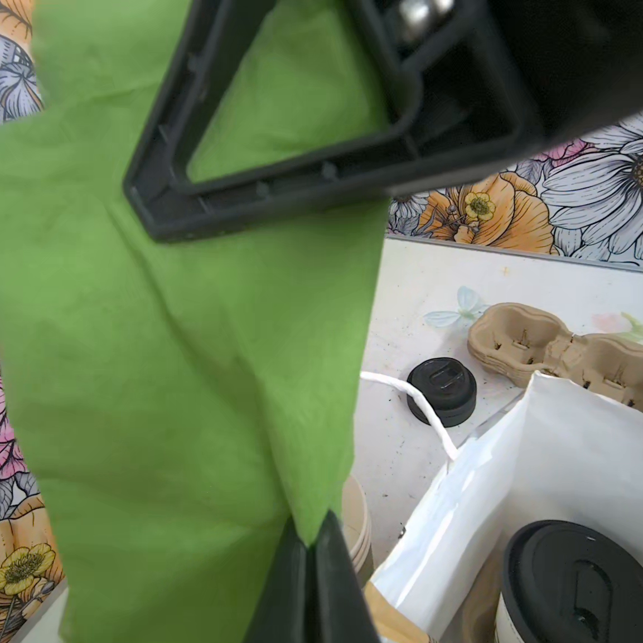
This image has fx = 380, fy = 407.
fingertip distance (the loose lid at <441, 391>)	43 cm
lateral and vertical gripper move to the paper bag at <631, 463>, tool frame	17 cm right, then 6 cm down
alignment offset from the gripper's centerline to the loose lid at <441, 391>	17 cm right, then 20 cm down
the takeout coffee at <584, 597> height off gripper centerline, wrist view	14 cm down
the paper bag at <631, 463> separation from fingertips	20 cm
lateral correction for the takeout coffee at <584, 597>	16 cm right
